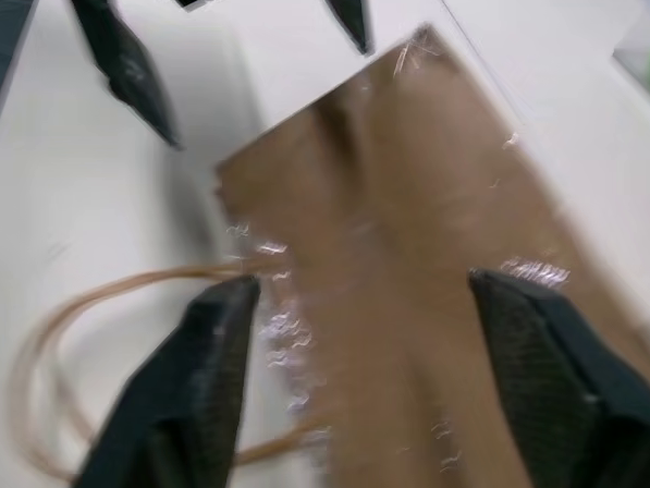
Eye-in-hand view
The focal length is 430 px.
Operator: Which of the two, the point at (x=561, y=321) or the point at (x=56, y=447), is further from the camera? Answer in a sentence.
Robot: As for the point at (x=561, y=321) and the point at (x=56, y=447), the farther away is the point at (x=56, y=447).
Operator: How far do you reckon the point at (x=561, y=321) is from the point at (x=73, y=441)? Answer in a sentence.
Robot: Between the point at (x=561, y=321) and the point at (x=73, y=441), the distance is 17.4cm.
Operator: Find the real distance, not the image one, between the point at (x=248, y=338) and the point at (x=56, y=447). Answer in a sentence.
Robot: As the crow flies, the point at (x=248, y=338) to the point at (x=56, y=447) is 12.5cm.
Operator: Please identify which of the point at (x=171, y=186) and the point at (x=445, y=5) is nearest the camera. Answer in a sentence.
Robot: Between the point at (x=171, y=186) and the point at (x=445, y=5), the one closer to the camera is the point at (x=171, y=186).
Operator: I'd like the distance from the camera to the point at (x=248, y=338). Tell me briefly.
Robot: From the lens, the point at (x=248, y=338) is about 8.8cm away.
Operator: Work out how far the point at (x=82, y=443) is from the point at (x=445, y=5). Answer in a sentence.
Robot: The vector from the point at (x=82, y=443) to the point at (x=445, y=5) has a length of 50.8cm.
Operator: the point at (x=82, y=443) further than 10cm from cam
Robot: Yes
